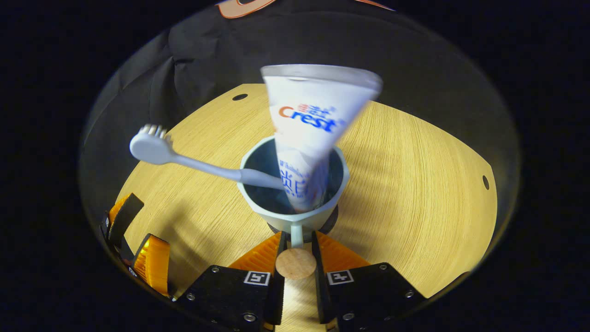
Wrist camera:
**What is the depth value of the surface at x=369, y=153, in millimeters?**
~217 mm

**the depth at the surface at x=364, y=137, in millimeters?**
~237 mm

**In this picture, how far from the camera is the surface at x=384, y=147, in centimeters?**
~22.2 cm

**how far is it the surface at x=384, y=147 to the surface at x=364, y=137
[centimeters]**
~4.2 cm

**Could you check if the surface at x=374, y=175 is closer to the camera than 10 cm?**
no

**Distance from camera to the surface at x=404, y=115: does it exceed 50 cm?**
no

